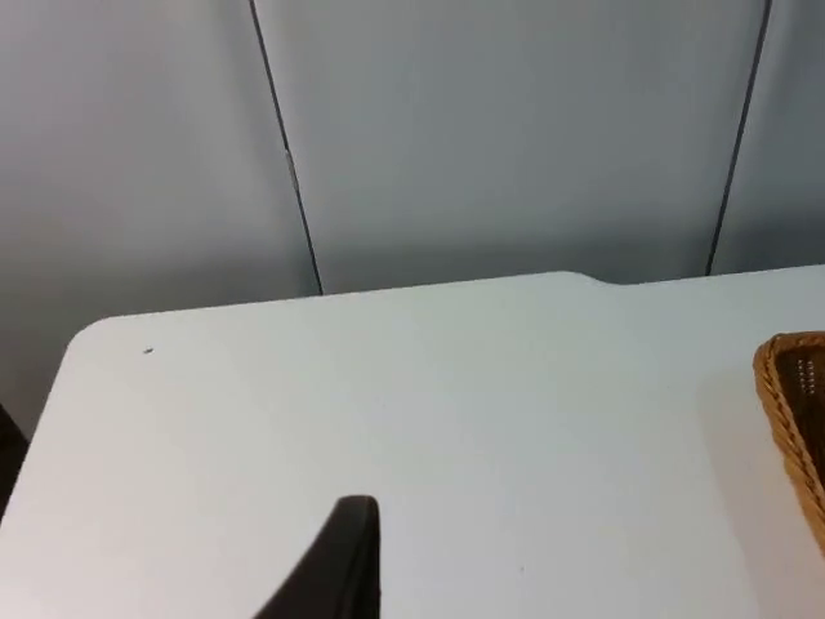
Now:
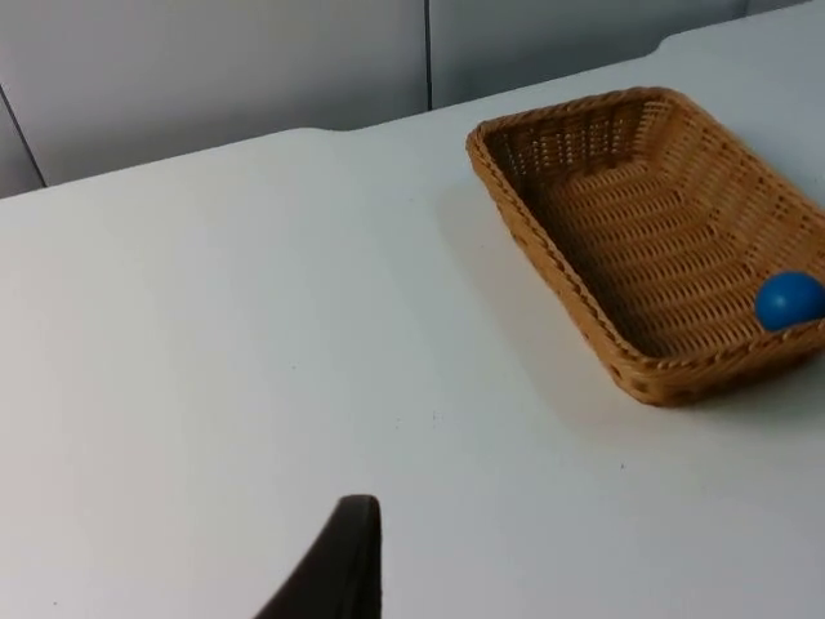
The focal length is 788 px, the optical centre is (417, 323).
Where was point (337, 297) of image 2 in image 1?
[579, 496]
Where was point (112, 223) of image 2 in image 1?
[375, 350]
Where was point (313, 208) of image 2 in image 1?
[569, 375]
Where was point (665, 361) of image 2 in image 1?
out of view
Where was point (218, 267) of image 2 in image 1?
[465, 427]
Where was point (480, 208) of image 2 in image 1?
[752, 417]
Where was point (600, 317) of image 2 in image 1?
out of view
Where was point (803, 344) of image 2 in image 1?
out of view
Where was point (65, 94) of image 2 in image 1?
[355, 216]
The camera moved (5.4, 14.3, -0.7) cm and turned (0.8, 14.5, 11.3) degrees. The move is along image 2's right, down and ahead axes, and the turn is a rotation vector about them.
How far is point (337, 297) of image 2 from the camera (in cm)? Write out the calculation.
Same point in image 1: (579, 496)
Lens distortion: small
Corrected for the turn = (579, 496) rotated by (-0.8, -14.5, -11.3) degrees = (410, 488)
Parallax in y = 488 − 297 = 191 px
Pixels from centre = 488 − 323 = 165 px
Depth = (focal length × move down − pixels from centre × move ahead) / parallax = (788 × 14.3 − 165 × (-0.7)) / 191 = (11268.4 − (-115.5)) / 191 = 11383.9 / 191 = 59.6 cm
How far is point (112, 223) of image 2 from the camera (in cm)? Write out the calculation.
Same point in image 1: (375, 350)
Lens distortion: small
Corrected for the turn = (375, 350) rotated by (-0.8, -14.5, -11.3) degrees = (177, 391)
Parallax in y = 391 − 223 = 168 px
Pixels from centre = 391 − 323 = 68 px
Depth = (focal length × move down − pixels from centre × move ahead) / parallax = (788 × 14.3 − 68 × (-0.7)) / 168 = (11268.4 − (-47.6)) / 168 = 11316 / 168 = 67.4 cm
